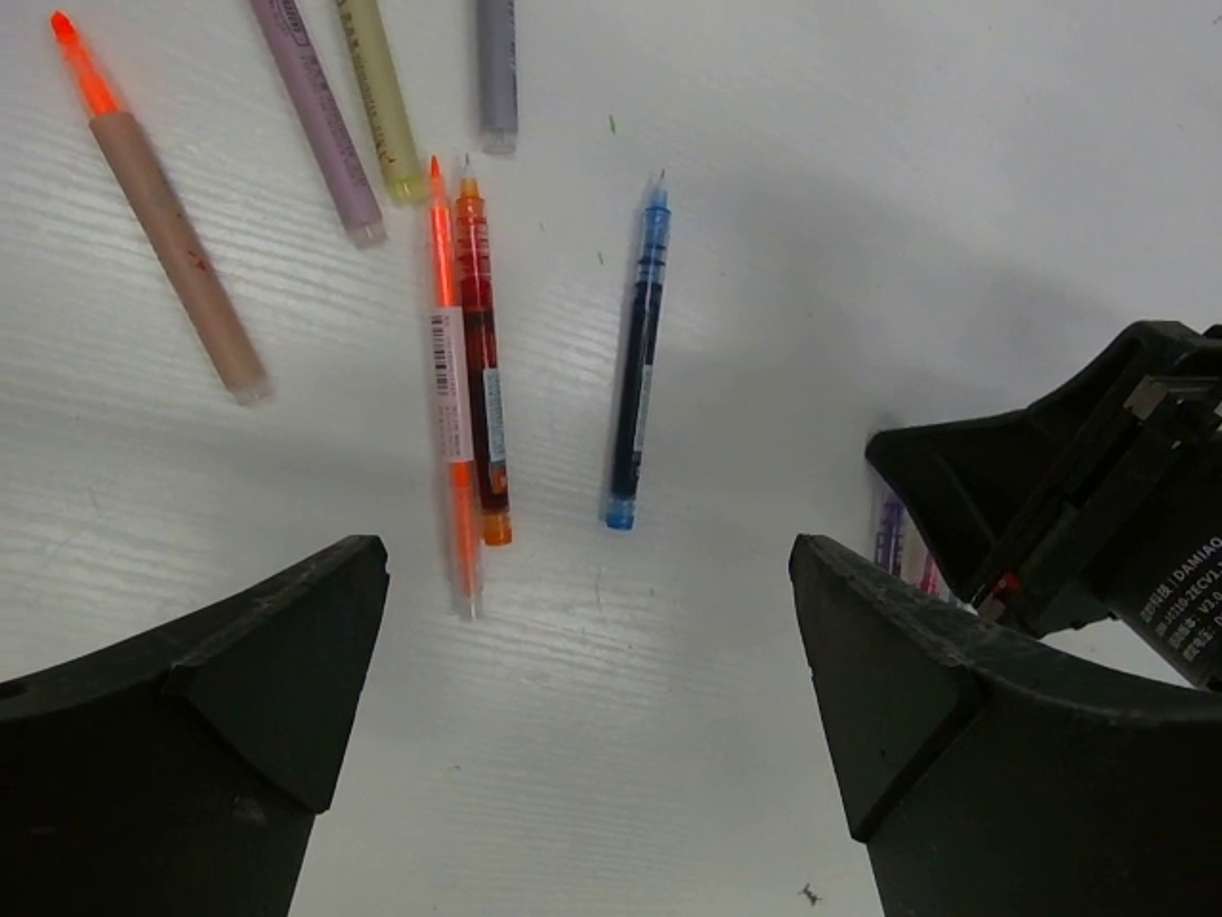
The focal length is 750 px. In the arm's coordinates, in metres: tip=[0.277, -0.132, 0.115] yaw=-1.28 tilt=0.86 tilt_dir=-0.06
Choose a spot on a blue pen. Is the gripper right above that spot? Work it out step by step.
Blue pen: at (655, 234)
Where the gripper would land: (487, 492)
Offset right in the picture ~ 0.058 m
Offset up in the picture ~ 0.084 m
Picture right, in the arm's axes = (cos(yaw), sin(yaw)) = (cos(-1.28), sin(-1.28)) = (0.287, -0.958)
Picture up, in the arm's axes = (-sin(yaw), cos(yaw)) = (0.958, 0.287)
Move = offset right * picture right + offset up * picture up = 0.058 * (0.287, -0.958) + 0.084 * (0.958, 0.287) = (0.097, -0.031) m
Goal = tip + move = (0.277, -0.132) + (0.097, -0.031) = (0.374, -0.163) m
Distance to move = sqrt(0.097**2 + (-0.031)**2) = 0.102 m
Lined up (within 0.02 m)? 0.102 >= 0.02, so no
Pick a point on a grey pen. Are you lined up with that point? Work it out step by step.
Grey pen: at (493, 115)
Where the gripper would land: (487, 492)
Offset right in the picture ~ 0.003 m
Offset up in the picture ~ 0.114 m
Picture right, in the arm's axes = (cos(yaw), sin(yaw)) = (cos(-1.28), sin(-1.28)) = (0.287, -0.958)
Picture up, in the arm's axes = (-sin(yaw), cos(yaw)) = (0.958, 0.287)
Move = offset right * picture right + offset up * picture up = 0.003 * (0.287, -0.958) + 0.114 * (0.958, 0.287) = (0.110, 0.030) m
Goal = tip + move = (0.277, -0.132) + (0.110, 0.030) = (0.387, -0.102) m
Distance to move = sqrt(0.110**2 + 0.030**2) = 0.114 m
Lined up (within 0.02 m)? 0.114 >= 0.02, so no
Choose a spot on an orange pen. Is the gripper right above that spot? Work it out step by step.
Orange pen: at (447, 316)
Where the gripper would land: (487, 492)
Offset right in the picture ~ -0.012 m
Offset up in the picture ~ 0.055 m
Picture right, in the arm's axes = (cos(yaw), sin(yaw)) = (cos(-1.28), sin(-1.28)) = (0.287, -0.958)
Picture up, in the arm's axes = (-sin(yaw), cos(yaw)) = (0.958, 0.287)
Move = offset right * picture right + offset up * picture up = -0.012 * (0.287, -0.958) + 0.055 * (0.958, 0.287) = (0.049, 0.027) m
Goal = tip + move = (0.277, -0.132) + (0.049, 0.027) = (0.326, -0.105) m
Distance to move = sqrt(0.049**2 + 0.027**2) = 0.056 m
Lined up (within 0.02 m)? 0.056 >= 0.02, so no
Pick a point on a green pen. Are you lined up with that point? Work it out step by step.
Green pen: at (371, 52)
Where the gripper would land: (487, 492)
Offset right in the picture ~ -0.032 m
Offset up in the picture ~ 0.128 m
Picture right, in the arm's axes = (cos(yaw), sin(yaw)) = (cos(-1.28), sin(-1.28)) = (0.287, -0.958)
Picture up, in the arm's axes = (-sin(yaw), cos(yaw)) = (0.958, 0.287)
Move = offset right * picture right + offset up * picture up = -0.032 * (0.287, -0.958) + 0.128 * (0.958, 0.287) = (0.113, 0.067) m
Goal = tip + move = (0.277, -0.132) + (0.113, 0.067) = (0.390, -0.065) m
Distance to move = sqrt(0.113**2 + 0.067**2) = 0.131 m
Lined up (within 0.02 m)? 0.131 >= 0.02, so no
